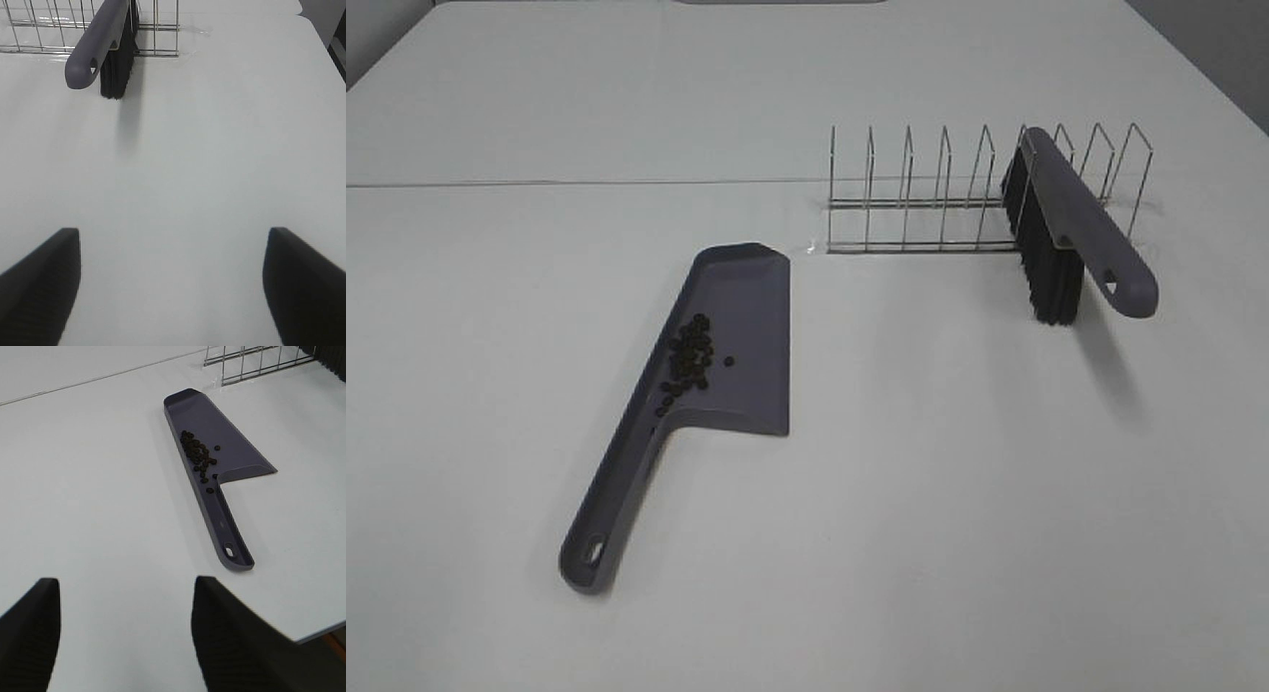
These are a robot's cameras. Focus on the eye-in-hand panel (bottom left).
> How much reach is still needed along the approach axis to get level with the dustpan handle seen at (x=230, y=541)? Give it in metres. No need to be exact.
The axial distance from the jaws to the dustpan handle seen at (x=230, y=541) is 0.28 m.
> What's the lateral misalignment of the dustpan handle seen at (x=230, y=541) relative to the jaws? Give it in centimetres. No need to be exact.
The sideways correction needed to align the end effector with the dustpan handle seen at (x=230, y=541) is 13 cm to the right.
